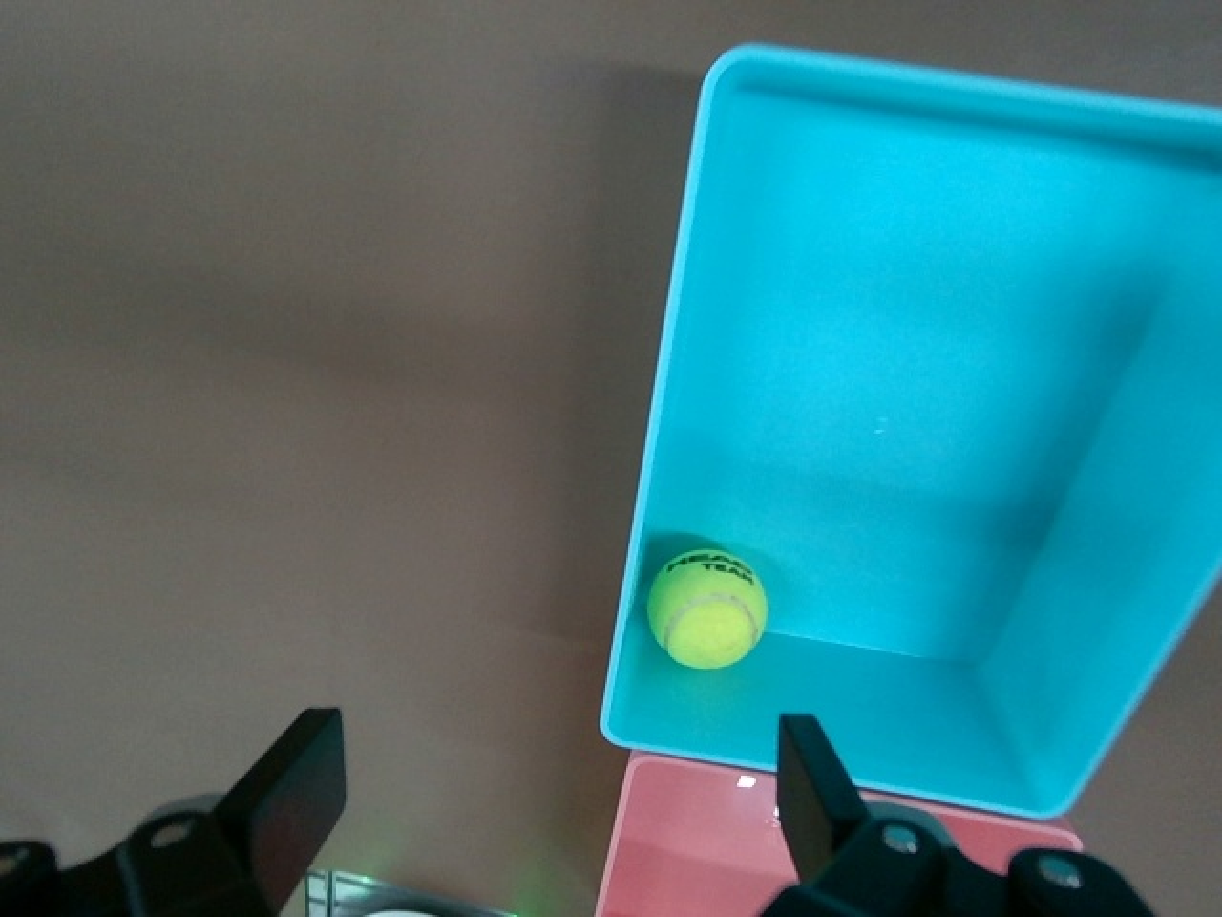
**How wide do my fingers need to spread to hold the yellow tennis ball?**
63 millimetres

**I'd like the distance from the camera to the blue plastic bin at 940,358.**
361 millimetres

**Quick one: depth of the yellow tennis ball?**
380 millimetres

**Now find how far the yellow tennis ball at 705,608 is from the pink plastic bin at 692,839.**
259 millimetres

